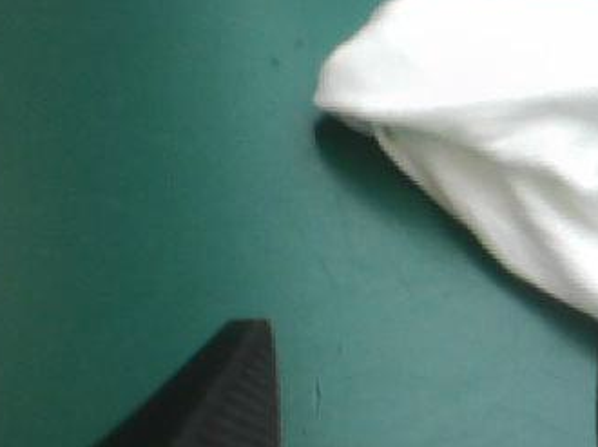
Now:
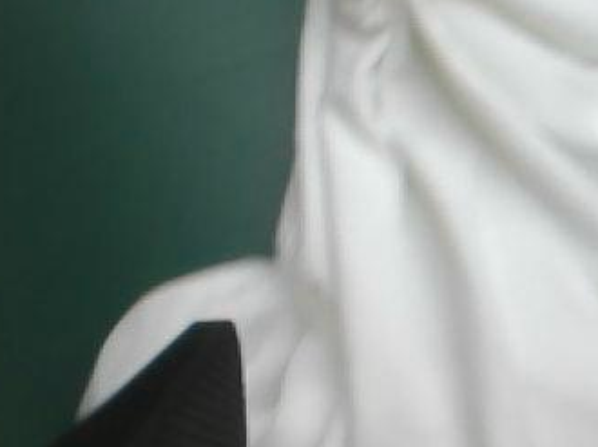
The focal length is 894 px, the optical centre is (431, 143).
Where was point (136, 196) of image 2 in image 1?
out of view
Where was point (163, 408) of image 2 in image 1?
on the gripper
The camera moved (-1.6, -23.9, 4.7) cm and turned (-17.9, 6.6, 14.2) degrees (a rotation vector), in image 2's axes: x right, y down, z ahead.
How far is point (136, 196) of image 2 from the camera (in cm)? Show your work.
Match in image 1: out of view, so can't triangulate
Depth by eye ≈ 29.6 cm
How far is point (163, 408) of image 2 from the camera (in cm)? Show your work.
Match in image 1: it moves with the camera, so can't triangulate
Depth by eye ≈ 9.2 cm
